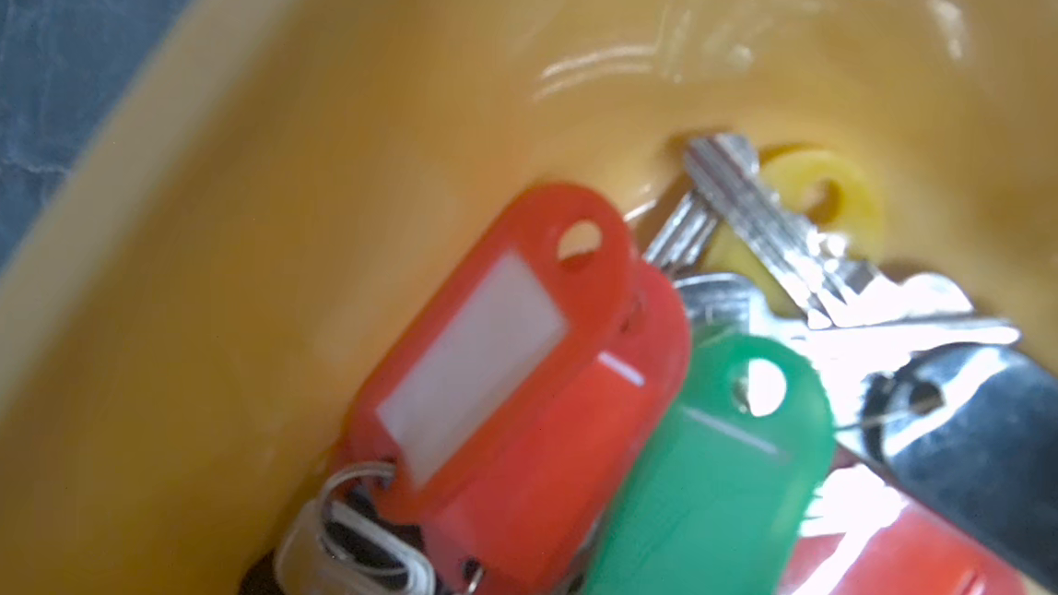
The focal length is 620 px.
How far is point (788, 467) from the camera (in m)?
0.08
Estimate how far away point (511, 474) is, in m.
0.08
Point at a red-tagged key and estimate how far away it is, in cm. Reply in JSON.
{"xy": [526, 313], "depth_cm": 7.9}
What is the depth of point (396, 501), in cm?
8.7
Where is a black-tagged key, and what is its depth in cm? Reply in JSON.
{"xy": [987, 436], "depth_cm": 8.4}
